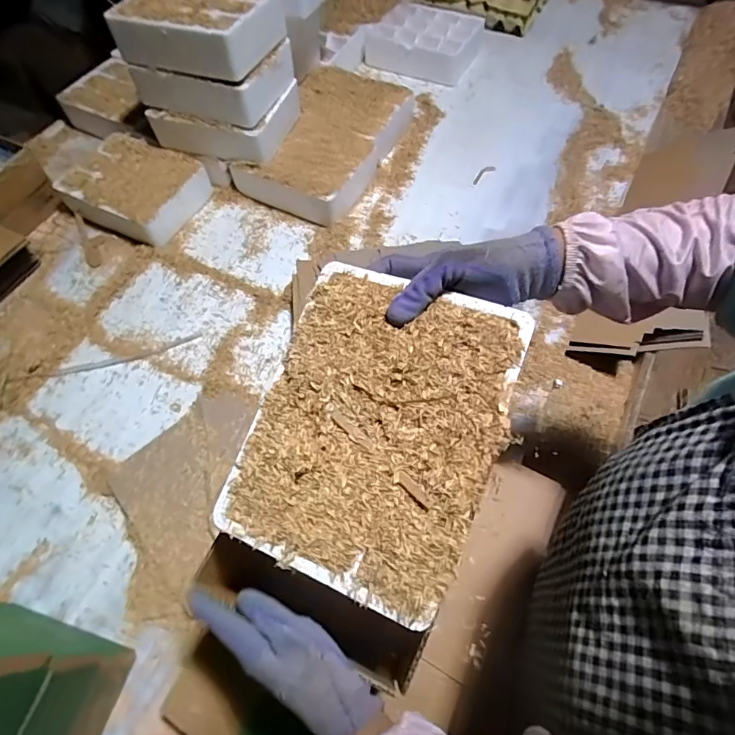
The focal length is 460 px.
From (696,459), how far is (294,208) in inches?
31.03

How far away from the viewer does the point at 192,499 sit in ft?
2.021

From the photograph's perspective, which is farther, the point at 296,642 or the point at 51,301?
the point at 51,301

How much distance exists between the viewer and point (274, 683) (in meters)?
0.319

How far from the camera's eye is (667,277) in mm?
374

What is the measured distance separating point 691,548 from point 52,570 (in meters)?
0.714

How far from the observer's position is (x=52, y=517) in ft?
2.081

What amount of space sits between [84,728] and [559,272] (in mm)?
662

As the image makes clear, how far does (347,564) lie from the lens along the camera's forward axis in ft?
1.066

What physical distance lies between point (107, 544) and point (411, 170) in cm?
85.2

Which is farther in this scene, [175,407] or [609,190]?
[609,190]

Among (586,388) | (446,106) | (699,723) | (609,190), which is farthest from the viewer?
(446,106)

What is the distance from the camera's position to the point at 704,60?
43.65 inches

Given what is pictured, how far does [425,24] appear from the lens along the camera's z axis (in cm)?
107.6

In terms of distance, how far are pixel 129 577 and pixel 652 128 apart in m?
1.333

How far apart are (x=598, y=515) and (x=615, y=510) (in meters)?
0.015

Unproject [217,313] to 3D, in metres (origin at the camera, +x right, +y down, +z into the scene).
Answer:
(-0.261, -0.093, 0.794)

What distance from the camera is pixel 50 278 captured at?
83.7 centimetres

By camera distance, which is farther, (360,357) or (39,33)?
(39,33)

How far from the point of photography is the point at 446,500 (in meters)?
0.316

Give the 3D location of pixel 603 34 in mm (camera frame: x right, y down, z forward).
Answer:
(596, -841, 1191)

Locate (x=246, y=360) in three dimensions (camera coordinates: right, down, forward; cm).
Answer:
(-19.9, -1.0, 74.7)

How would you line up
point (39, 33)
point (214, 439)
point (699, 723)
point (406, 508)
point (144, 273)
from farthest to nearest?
point (39, 33)
point (144, 273)
point (214, 439)
point (406, 508)
point (699, 723)
